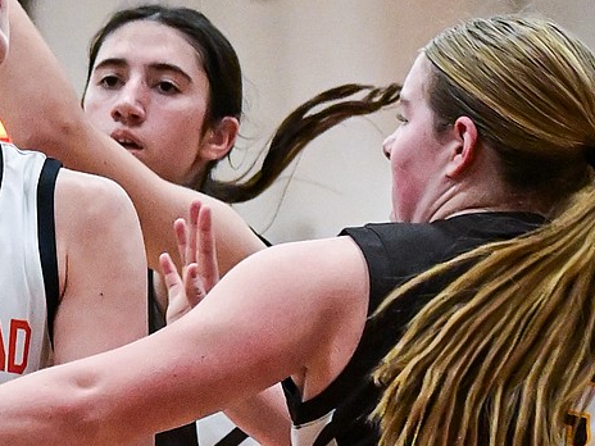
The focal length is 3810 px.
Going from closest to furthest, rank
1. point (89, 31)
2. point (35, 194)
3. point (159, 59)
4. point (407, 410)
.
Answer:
point (407, 410)
point (35, 194)
point (159, 59)
point (89, 31)

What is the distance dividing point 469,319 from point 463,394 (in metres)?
0.10

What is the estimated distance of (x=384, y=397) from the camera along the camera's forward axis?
196 inches

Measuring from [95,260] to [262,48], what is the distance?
16.4 m

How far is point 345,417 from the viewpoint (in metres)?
5.12

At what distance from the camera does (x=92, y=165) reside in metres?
6.77

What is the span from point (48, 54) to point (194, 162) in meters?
1.25

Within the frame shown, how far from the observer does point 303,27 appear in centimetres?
2213

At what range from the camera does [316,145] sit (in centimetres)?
2214

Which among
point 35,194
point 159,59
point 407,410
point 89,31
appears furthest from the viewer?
point 89,31

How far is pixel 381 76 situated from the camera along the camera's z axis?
21.1 m

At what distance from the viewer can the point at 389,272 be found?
5096mm

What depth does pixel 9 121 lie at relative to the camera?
22.4 feet

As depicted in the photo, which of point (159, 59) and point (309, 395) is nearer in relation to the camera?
point (309, 395)

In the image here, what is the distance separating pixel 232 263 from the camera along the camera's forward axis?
6884mm

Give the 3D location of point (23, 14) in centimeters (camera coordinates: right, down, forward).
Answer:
(-50, -38, 696)

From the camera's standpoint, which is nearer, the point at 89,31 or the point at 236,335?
the point at 236,335

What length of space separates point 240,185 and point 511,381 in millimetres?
3026

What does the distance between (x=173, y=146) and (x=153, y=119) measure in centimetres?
7

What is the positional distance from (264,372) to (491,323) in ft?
1.01

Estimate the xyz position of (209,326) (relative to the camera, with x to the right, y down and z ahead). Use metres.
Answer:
(-0.12, 0.14, 5.02)

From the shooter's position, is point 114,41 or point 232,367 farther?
point 114,41

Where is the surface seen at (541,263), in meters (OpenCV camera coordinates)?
(0.33, 0.05, 5.11)
